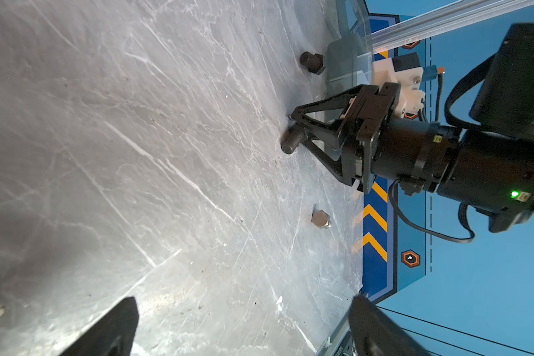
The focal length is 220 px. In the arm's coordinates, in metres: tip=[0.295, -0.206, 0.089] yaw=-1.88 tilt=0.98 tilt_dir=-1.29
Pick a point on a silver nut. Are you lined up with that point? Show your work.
Silver nut: pixel (319, 217)
Spot straight below the gripper: (148, 269)
Error right in the picture ≈ 0.265 m
Error up in the picture ≈ 0.004 m
Picture right, in the arm's axes = (cos(yaw), sin(yaw)) = (cos(-1.88), sin(-1.88)) = (-0.304, -0.953)
Picture up, in the arm's axes = (-sin(yaw), cos(yaw)) = (0.953, -0.304)
Move = error right × picture right + error up × picture up = 0.265 × (-0.304, -0.953) + 0.004 × (0.953, -0.304) = (-0.077, -0.254) m
Goal = tip + move = (0.295, -0.206) + (-0.077, -0.254) = (0.218, -0.460) m
Length of the move = √((-0.077)² + (-0.254)²) = 0.265 m
Lined up (within 0.02 m)? 0.265 ≥ 0.02, so no
